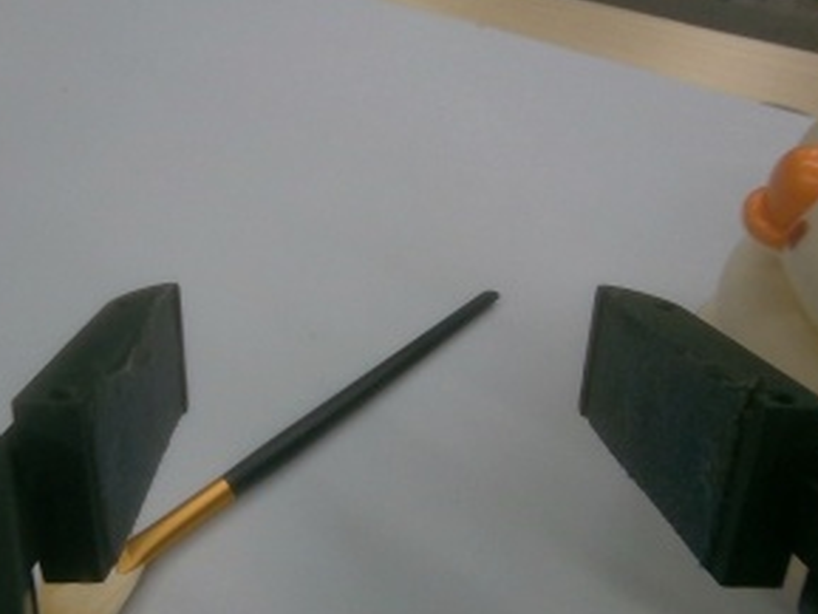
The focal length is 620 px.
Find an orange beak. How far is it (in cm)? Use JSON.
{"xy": [793, 193], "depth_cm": 11.8}
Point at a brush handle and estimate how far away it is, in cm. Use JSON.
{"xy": [349, 394], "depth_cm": 19.1}
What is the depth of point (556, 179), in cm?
25.3
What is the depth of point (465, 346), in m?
0.204
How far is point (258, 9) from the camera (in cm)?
36.5
